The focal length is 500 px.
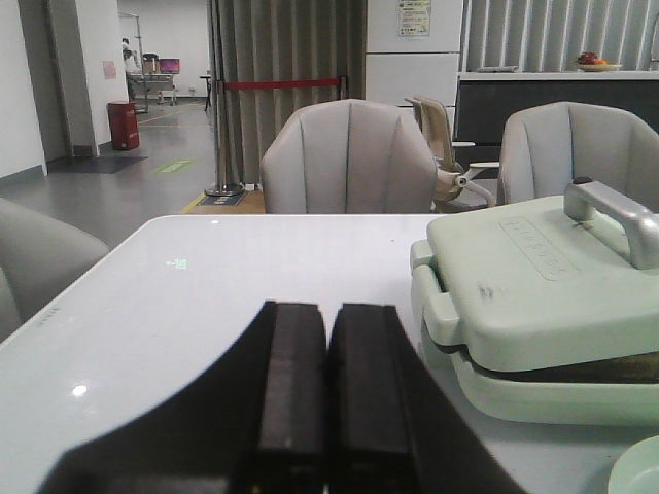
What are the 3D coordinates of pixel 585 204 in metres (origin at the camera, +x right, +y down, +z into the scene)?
(0.226, -0.018, 0.451)

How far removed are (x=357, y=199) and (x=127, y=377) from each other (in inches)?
43.22

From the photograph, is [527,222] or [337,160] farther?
[337,160]

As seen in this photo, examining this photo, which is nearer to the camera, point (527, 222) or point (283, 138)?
point (527, 222)

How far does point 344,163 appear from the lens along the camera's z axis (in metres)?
1.50

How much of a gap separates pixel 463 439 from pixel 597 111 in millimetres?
1525

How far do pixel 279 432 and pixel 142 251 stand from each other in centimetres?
74.6

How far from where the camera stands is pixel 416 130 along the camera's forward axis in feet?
4.70

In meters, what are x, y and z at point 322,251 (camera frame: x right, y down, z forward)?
(-0.012, 0.042, 0.764)

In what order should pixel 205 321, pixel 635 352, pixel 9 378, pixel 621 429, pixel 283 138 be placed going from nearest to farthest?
pixel 635 352
pixel 621 429
pixel 9 378
pixel 205 321
pixel 283 138

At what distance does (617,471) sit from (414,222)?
593 millimetres

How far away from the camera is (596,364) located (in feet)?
1.16

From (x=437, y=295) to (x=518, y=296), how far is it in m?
0.07

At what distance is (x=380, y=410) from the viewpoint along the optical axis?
3.11 inches

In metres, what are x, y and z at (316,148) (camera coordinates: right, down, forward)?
(-0.041, -0.221, 1.481)

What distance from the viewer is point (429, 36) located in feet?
10.20

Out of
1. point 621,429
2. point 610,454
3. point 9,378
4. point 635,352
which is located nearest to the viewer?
point 635,352

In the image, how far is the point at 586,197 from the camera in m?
0.42

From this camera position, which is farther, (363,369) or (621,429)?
(621,429)

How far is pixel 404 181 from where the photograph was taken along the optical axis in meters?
1.41

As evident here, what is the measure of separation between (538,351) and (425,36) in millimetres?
3067

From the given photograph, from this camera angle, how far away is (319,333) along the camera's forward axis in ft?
0.34

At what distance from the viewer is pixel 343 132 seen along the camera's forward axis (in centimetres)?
149.8
